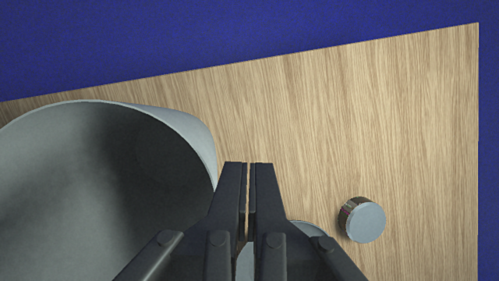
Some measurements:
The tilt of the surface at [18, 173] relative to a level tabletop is 90 degrees.
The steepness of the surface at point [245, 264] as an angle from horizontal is 23 degrees.
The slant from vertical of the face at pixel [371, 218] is 90 degrees.
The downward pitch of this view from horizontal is 78 degrees.
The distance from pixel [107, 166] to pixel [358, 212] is 409 mm.
